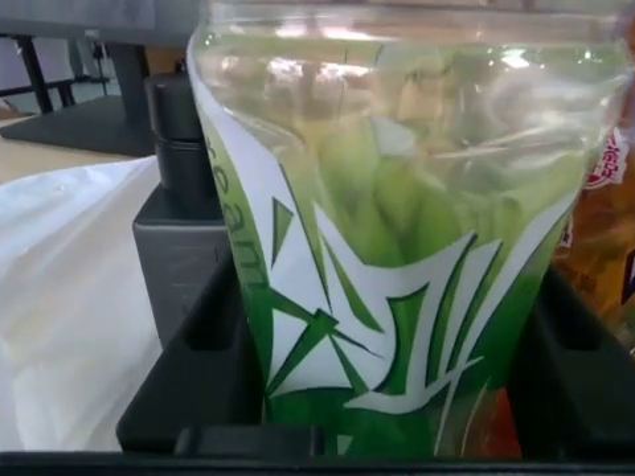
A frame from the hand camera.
[request] Pixel column 97, row 344 or pixel column 242, row 392, farther from camera?
[reply] pixel column 97, row 344
[request] what is distance of pixel column 130, row 288 to the camera
I need it in mm. Just the number.
[reply] 212
[request] Give the depth of pixel column 570, row 361 relative to the camera. I need it in mm. Just the number.
[reply] 74
